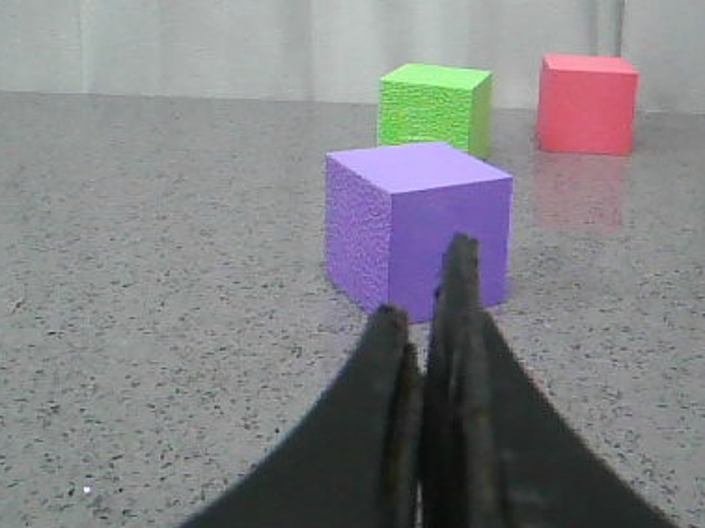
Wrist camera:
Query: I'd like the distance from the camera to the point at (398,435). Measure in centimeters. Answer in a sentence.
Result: The distance from the camera to the point at (398,435) is 9.4cm.
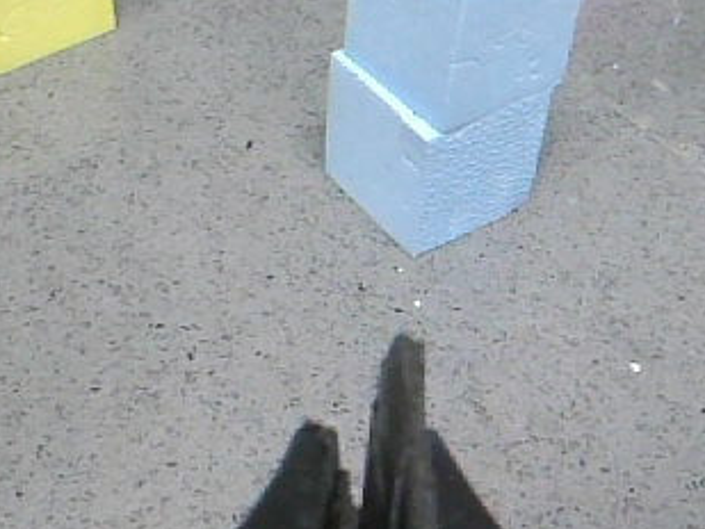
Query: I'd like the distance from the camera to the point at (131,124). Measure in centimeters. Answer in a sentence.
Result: The distance from the camera to the point at (131,124) is 47.3cm.
